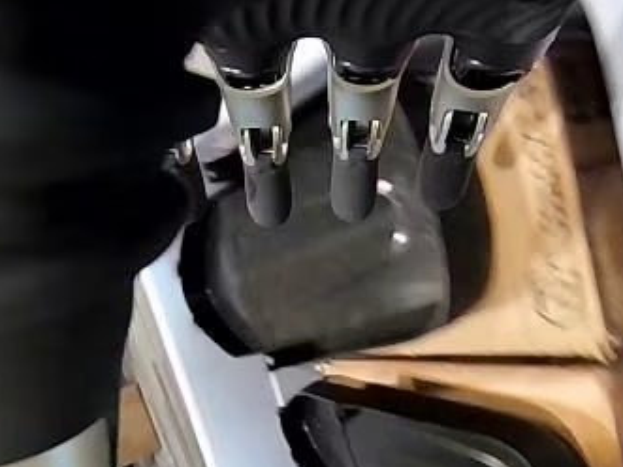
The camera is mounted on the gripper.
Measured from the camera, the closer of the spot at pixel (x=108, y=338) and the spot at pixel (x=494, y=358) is the spot at pixel (x=108, y=338).
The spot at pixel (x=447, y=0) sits 3 inches from the camera.
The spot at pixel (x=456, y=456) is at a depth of 13 inches.
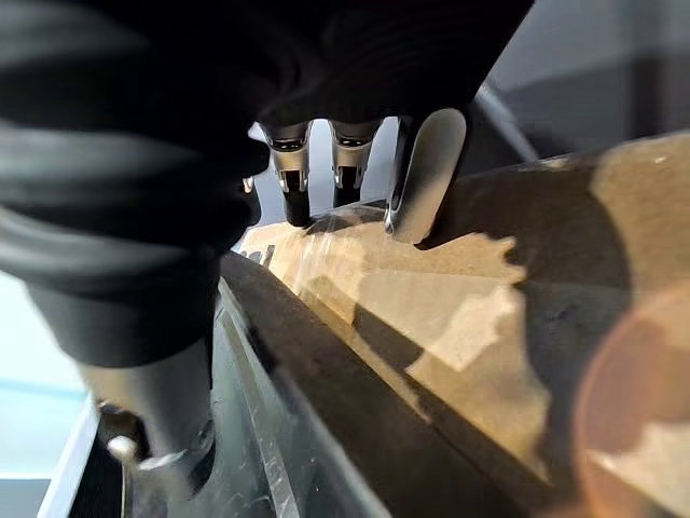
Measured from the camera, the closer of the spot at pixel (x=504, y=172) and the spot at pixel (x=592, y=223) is the spot at pixel (x=592, y=223).
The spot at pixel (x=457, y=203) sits 4 inches from the camera.
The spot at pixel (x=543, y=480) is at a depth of 3 inches.
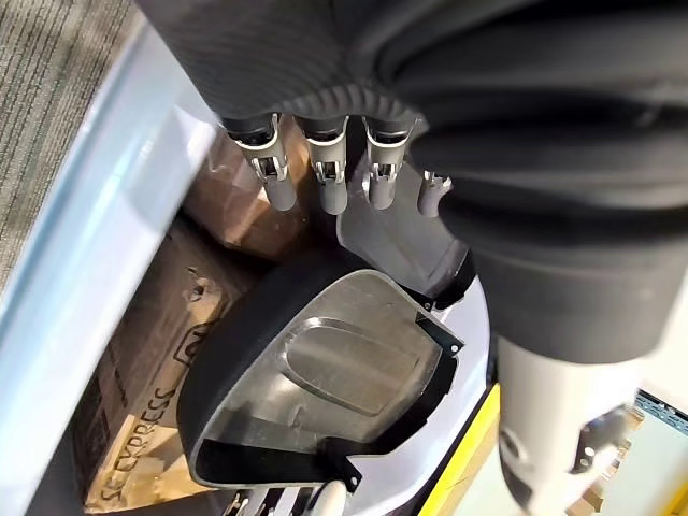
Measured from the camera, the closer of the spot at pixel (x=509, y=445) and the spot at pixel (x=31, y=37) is the spot at pixel (x=509, y=445).
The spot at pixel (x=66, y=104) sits 23 inches from the camera.
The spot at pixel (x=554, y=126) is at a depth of 2 inches.
